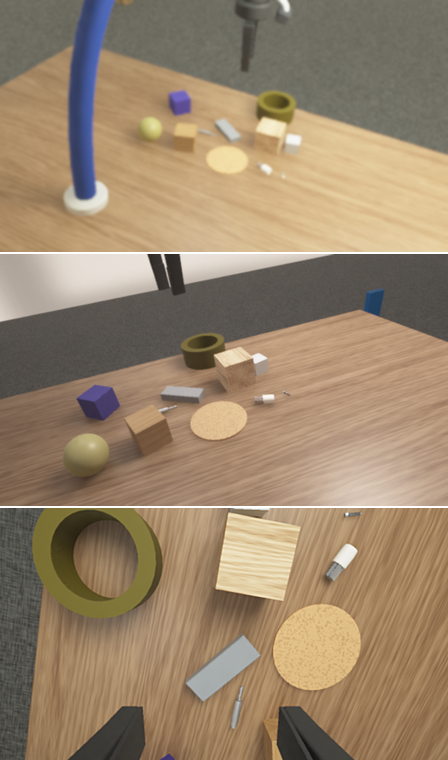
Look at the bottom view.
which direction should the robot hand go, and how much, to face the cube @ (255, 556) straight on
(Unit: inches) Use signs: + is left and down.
-1.5, -3.3

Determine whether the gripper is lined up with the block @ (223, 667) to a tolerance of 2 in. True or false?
True.

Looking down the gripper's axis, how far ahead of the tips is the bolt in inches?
8.1

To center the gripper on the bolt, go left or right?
right

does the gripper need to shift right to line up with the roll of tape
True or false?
False.

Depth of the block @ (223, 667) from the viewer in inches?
12.8

